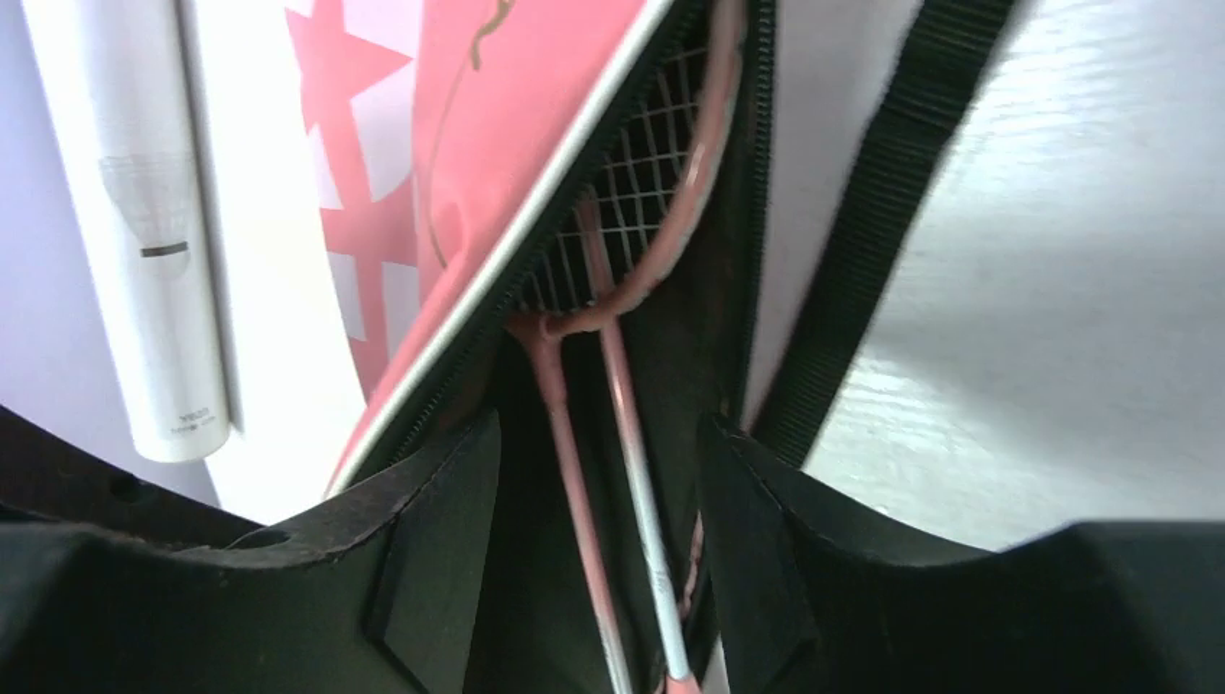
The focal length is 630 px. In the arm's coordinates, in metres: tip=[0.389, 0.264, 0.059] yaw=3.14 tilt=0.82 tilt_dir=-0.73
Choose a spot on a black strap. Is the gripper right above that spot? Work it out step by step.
Black strap: at (881, 217)
Where the gripper would land: (707, 357)
Error right in the image ≈ 0.042 m
Error up in the image ≈ 0.046 m
Image right, in the arm's axes = (cos(yaw), sin(yaw)) = (cos(3.14), sin(3.14)) = (-1.000, 0.002)
Image up, in the arm's axes = (-sin(yaw), cos(yaw)) = (-0.002, -1.000)
Move = error right * image right + error up * image up = 0.042 * (-1.000, 0.002) + 0.046 * (-0.002, -1.000) = (-0.042, -0.046) m
Target = tip + move = (0.389, 0.264) + (-0.042, -0.046) = (0.347, 0.218) m
Length of the move = sqrt((-0.042)^2 + (-0.046)^2) = 0.062 m
Lined up (within 0.02 m)? 0.062 >= 0.02, so no
